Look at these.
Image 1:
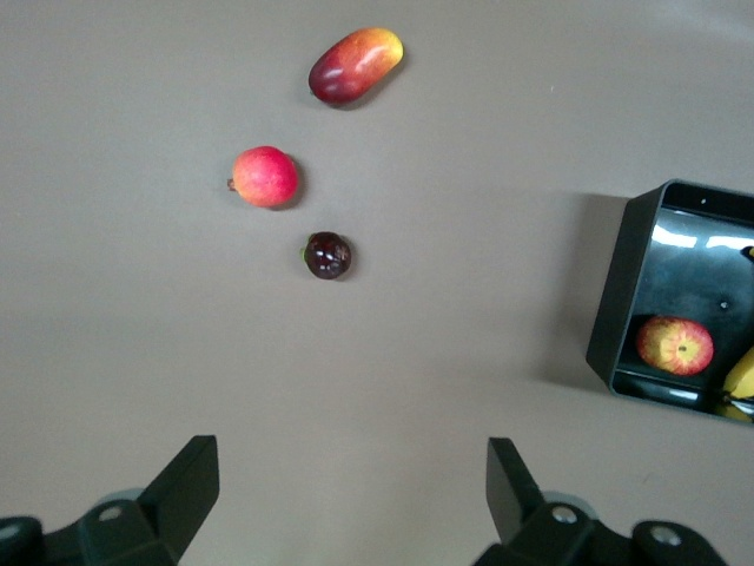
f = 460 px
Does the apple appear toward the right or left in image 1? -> right
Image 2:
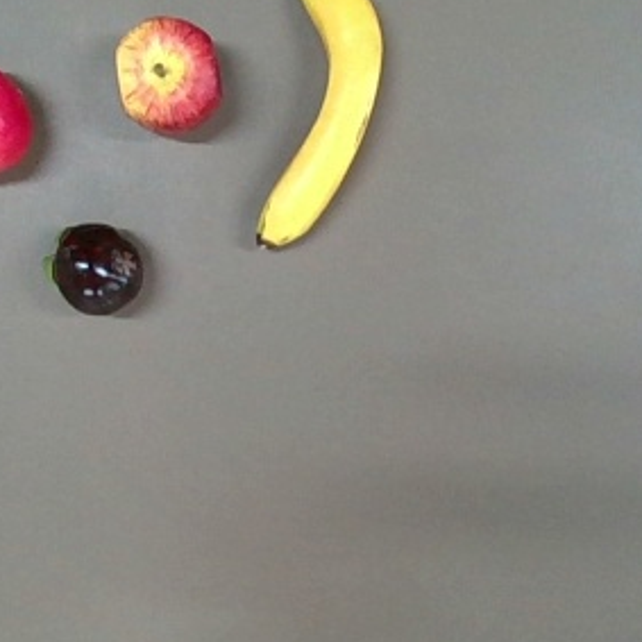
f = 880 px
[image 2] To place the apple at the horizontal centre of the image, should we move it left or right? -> right
